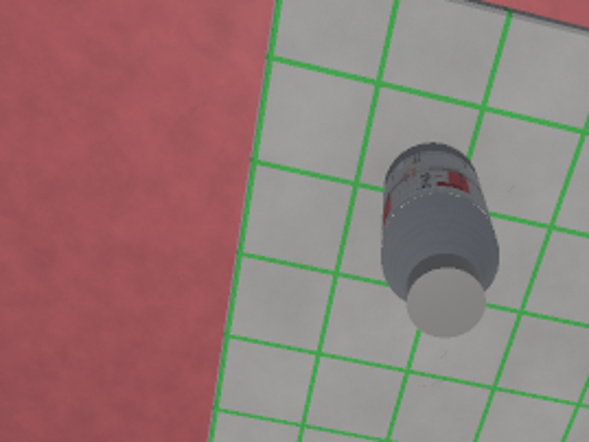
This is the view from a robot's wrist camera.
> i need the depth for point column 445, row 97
~37.4 cm
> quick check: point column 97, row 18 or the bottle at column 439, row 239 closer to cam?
the bottle at column 439, row 239
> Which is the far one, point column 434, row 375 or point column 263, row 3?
point column 263, row 3
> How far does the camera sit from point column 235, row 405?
~46.0 cm
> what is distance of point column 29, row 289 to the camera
~149.3 cm
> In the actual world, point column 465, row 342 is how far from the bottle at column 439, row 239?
~15.7 cm
